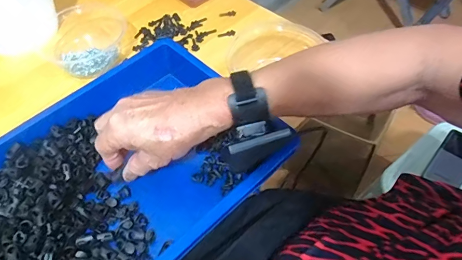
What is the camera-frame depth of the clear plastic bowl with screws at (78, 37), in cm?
58.8
